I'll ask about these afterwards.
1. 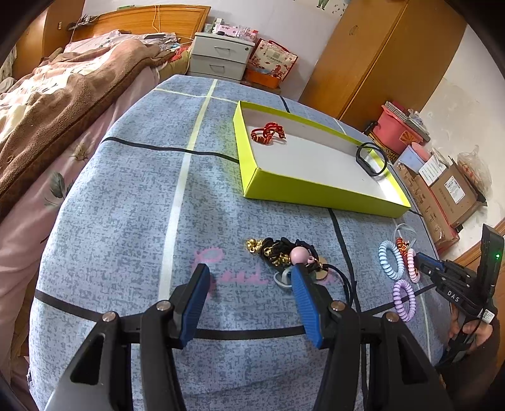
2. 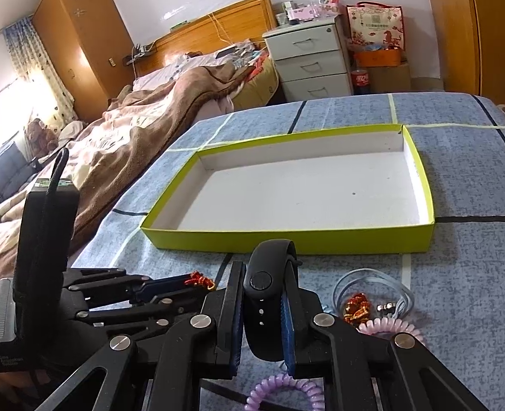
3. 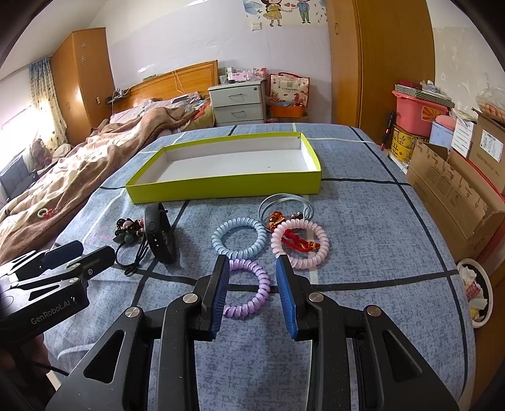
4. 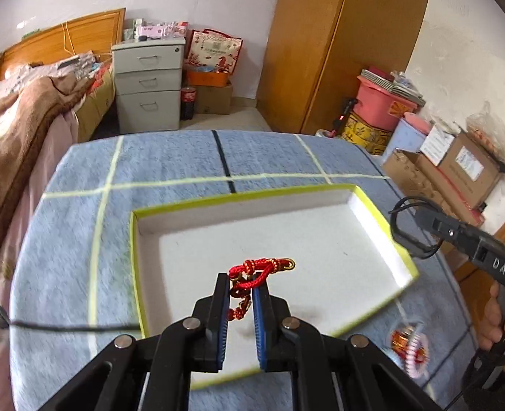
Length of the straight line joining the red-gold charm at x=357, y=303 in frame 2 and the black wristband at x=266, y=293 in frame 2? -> Looks like 101 mm.
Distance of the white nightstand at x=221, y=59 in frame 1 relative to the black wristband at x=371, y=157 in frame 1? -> Just about 1192 mm.
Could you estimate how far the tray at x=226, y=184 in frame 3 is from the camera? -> Depth: 234 mm.
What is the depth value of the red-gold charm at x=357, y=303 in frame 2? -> It's roughly 160 mm from the lens.
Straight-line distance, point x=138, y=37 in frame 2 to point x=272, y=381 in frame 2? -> Best guess: 2745 mm.
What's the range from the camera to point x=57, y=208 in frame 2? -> That's 93 mm.
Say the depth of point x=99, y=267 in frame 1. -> Depth: 96 mm.
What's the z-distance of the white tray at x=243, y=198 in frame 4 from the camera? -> I'd estimate 226 mm.
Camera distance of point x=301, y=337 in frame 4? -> Close to 65 mm.
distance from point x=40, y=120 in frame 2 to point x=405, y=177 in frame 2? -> Around 2788 mm.
